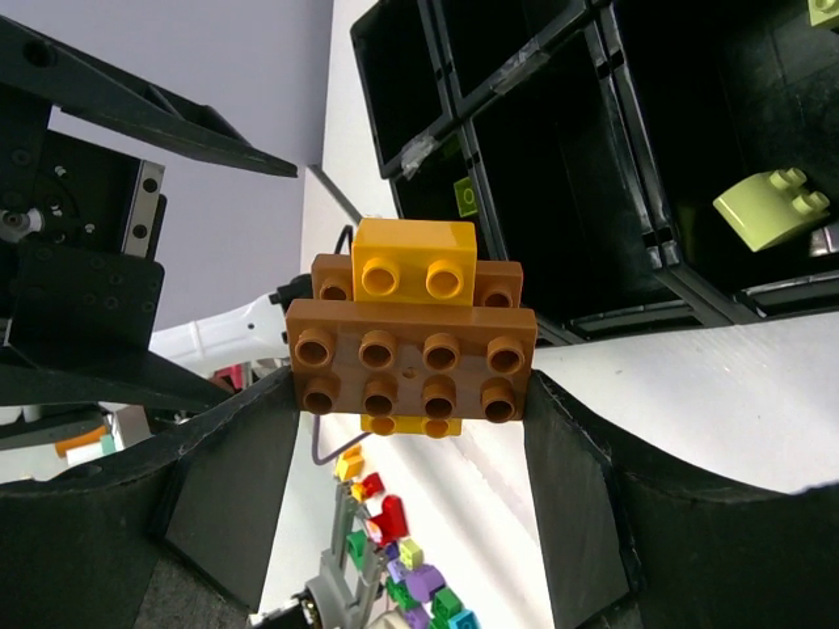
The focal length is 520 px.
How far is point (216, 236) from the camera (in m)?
0.81
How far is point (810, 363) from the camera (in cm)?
27.4
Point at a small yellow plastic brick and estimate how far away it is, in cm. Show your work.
Pixel: (770, 206)
Endpoints: (753, 176), (793, 236)
Size in pixels = √((793 - 753)² + (236 - 176)²) = 72 px
Actual size ≈ 3.4 cm
Depth = focal length · actual size / size in pixels = 520 · 3.4 / 72 = 24.6 cm
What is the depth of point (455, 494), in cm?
65.7
